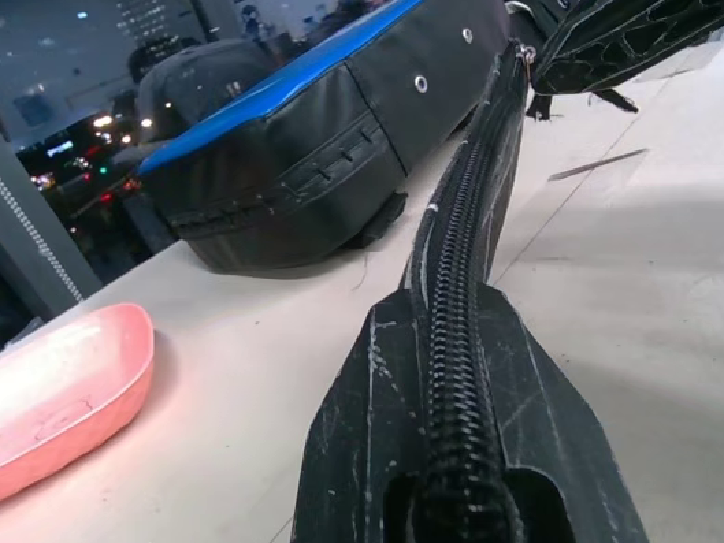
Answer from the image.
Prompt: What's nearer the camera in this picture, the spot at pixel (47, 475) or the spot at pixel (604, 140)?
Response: spot at pixel (47, 475)

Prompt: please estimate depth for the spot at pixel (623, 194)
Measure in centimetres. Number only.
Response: 32.3

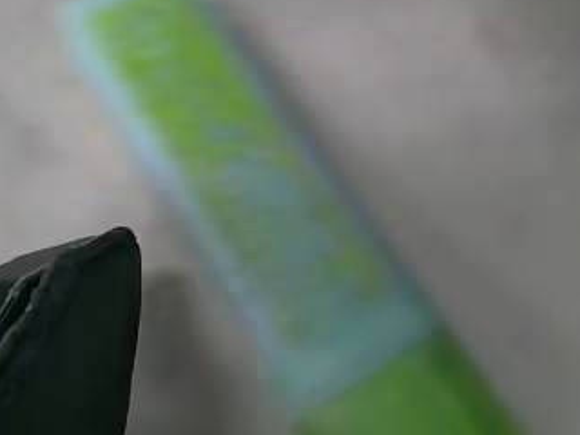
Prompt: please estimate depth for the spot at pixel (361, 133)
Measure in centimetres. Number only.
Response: 11.7

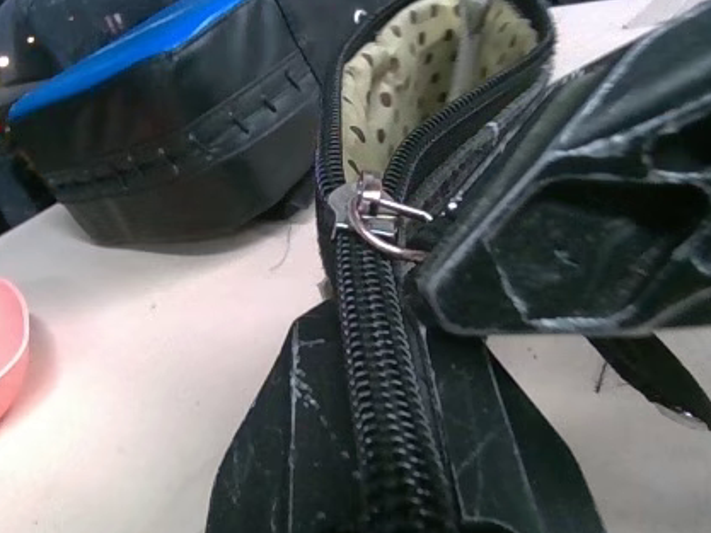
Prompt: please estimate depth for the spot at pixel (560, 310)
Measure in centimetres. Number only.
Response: 6.6

